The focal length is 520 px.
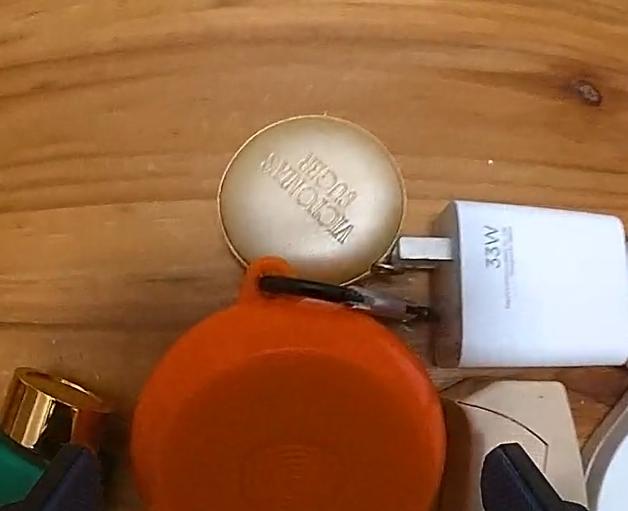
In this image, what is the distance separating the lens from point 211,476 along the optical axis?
9.8cm

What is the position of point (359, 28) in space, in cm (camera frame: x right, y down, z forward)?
(1.7, -8.2, 17.2)

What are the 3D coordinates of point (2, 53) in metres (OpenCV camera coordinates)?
(-0.121, -0.084, 0.166)

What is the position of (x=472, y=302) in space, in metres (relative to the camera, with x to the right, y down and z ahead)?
(0.040, 0.011, 0.126)

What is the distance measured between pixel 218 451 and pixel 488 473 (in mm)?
61

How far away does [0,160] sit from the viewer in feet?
0.515

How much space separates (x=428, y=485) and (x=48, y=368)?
11.7 centimetres

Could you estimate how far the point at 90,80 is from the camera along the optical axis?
164 mm

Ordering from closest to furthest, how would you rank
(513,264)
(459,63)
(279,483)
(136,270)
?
(279,483), (513,264), (136,270), (459,63)

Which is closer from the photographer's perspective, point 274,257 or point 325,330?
point 325,330

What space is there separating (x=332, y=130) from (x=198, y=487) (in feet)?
0.332

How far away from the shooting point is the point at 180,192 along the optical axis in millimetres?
157

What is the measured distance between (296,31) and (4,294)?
0.440ft

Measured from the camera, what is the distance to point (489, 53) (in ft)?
0.568

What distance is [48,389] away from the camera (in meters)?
0.117

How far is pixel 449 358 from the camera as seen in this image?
0.436ft

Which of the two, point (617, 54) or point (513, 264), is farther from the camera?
point (617, 54)

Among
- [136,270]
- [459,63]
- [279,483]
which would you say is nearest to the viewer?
[279,483]

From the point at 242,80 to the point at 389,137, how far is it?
2.06 inches

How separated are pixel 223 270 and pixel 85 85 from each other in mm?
86

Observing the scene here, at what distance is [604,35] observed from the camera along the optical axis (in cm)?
18.0

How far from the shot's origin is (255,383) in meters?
0.099

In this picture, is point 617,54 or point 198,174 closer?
point 198,174
